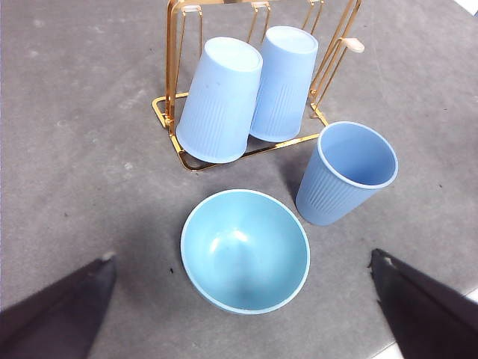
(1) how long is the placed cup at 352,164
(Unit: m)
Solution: 0.117
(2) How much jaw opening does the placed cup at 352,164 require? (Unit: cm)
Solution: 7.7
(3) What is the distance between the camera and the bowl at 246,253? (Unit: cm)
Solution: 35.7
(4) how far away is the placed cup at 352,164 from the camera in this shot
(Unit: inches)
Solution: 15.3
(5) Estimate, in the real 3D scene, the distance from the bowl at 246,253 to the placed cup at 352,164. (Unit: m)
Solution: 0.158
